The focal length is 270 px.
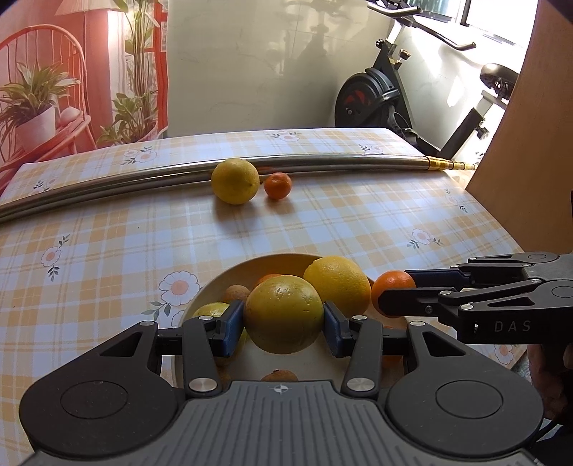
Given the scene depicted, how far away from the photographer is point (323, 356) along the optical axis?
0.21 m

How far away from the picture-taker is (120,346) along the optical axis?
75 millimetres

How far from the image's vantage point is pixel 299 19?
41.66 inches

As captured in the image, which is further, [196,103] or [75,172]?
[196,103]

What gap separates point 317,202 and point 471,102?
1119 mm

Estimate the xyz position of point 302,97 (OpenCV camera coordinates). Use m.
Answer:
(0.121, -0.855, 1.415)

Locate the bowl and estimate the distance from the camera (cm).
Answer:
(214, 280), 21.8 cm

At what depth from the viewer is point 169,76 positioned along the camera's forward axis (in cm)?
104.5

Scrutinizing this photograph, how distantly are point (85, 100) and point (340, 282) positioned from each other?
2.863 ft

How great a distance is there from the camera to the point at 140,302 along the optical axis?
221 millimetres

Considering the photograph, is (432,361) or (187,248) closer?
(432,361)

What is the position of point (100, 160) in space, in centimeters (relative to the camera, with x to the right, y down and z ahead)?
(-31.8, -14.5, 37.6)

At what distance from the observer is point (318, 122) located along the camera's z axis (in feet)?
5.13

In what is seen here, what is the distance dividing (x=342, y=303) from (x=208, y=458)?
174 millimetres

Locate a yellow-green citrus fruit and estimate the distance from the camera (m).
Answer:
[283,314], 0.127 m

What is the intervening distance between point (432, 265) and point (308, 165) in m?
0.23

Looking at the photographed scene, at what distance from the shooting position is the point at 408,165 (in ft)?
1.51

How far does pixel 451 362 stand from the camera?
60mm

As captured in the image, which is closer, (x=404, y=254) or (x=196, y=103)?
(x=404, y=254)
